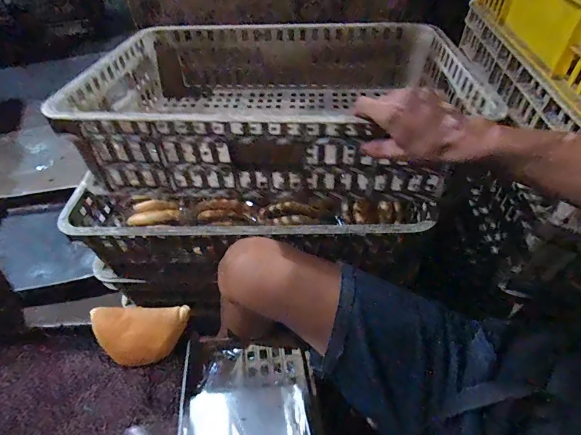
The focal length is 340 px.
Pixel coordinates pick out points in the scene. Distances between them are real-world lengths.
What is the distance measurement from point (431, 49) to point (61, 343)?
0.82 meters

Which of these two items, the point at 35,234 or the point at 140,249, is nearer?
the point at 140,249

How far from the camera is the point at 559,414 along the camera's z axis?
1.076 ft

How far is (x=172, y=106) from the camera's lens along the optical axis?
0.77 m

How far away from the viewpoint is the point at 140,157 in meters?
0.48

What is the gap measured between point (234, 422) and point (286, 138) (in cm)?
37.1

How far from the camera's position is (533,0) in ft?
2.08

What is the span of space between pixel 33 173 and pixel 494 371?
154.4cm

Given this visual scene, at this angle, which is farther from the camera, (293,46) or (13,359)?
(293,46)

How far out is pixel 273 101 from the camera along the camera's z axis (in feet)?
2.50

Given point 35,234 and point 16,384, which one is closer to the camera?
point 16,384

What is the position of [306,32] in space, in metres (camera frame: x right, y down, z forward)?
(0.035, -0.399, 0.741)

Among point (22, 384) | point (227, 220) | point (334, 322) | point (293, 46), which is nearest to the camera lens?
point (334, 322)

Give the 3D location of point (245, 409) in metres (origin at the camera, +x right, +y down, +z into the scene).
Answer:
(-0.060, 0.257, 0.461)

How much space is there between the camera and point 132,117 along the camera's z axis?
0.43 m

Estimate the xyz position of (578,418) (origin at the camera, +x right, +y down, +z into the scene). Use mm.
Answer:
(268, 188, 321)

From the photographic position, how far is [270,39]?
74.5 cm

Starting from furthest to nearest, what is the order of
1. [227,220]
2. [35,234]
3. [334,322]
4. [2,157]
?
[2,157] > [35,234] > [227,220] > [334,322]

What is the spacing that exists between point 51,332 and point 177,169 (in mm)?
331

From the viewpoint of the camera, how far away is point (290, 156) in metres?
0.46

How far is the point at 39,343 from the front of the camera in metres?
0.52

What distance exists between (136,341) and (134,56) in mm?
528

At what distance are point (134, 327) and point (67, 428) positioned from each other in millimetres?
136
